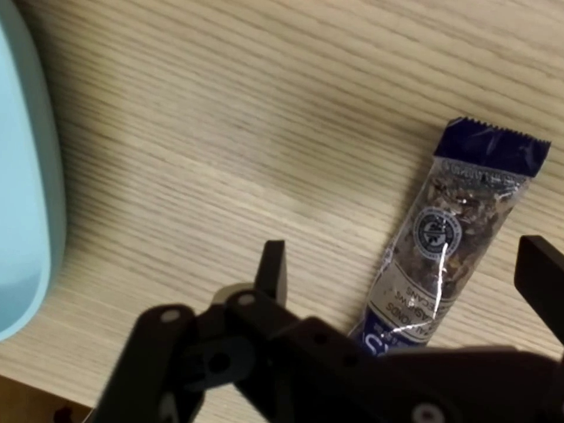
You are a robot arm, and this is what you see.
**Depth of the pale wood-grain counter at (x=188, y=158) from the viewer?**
I'd say 7.4 in.

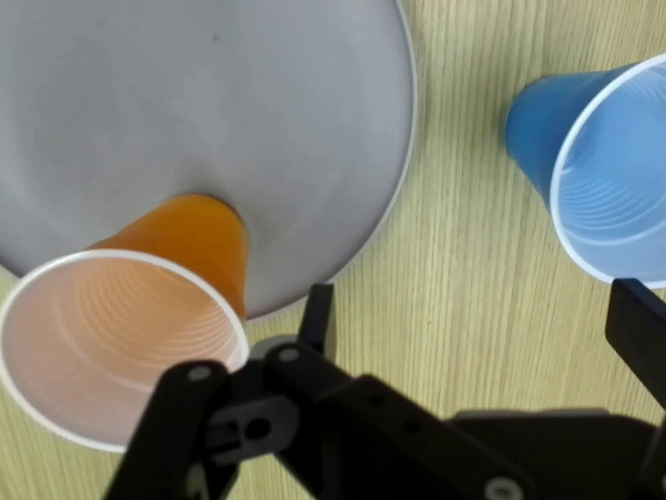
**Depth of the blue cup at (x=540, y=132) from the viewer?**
I'd say 8.5 in.

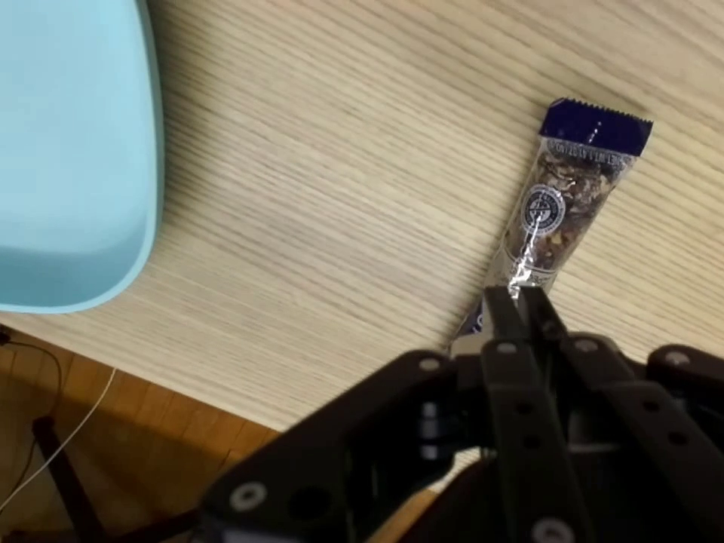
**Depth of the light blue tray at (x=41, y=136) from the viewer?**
I'd say 10.0 in.

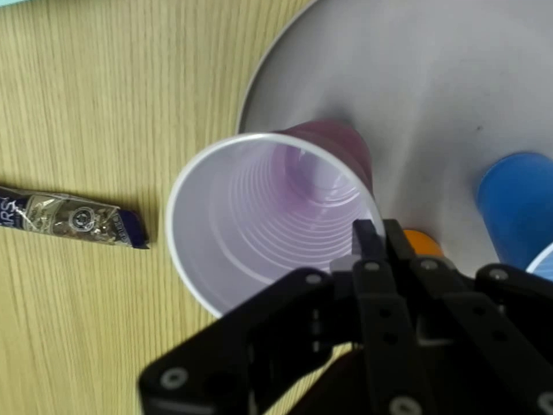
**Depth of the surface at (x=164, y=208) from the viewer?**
I'd say 13.4 in.

